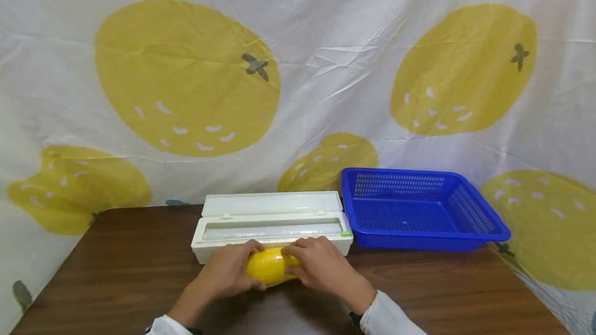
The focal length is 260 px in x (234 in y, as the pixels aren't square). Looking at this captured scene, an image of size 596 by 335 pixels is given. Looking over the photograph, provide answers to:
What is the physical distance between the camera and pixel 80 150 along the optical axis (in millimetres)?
549

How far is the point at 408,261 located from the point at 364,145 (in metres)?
0.336

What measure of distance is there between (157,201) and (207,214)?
18.2cm

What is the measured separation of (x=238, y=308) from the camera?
50.7cm

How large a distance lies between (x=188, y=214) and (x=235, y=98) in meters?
0.395

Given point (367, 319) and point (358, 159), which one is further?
point (358, 159)

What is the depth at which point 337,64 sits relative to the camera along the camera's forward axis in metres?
0.510

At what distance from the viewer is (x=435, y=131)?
696 millimetres

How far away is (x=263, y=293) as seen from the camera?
1.732ft

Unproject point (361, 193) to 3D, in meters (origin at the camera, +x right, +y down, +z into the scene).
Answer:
(0.190, 0.086, 0.781)

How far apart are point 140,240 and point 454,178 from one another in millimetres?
833

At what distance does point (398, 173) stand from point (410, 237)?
0.213 m

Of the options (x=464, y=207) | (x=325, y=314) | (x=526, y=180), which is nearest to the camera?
(x=325, y=314)

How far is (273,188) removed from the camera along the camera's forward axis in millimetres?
726

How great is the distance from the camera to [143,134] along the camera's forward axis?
1.768 ft

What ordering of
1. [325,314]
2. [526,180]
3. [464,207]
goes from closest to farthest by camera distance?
[325,314] < [526,180] < [464,207]

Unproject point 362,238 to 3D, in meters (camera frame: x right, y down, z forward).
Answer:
(0.153, 0.186, 0.616)

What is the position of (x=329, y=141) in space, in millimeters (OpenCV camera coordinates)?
(82, -75, 679)

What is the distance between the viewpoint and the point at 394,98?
64.2 centimetres

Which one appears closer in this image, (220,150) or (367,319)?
(367,319)

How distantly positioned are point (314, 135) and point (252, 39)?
0.830 ft

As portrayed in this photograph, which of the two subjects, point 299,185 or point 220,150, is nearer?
point 220,150

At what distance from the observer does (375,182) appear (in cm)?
76.4
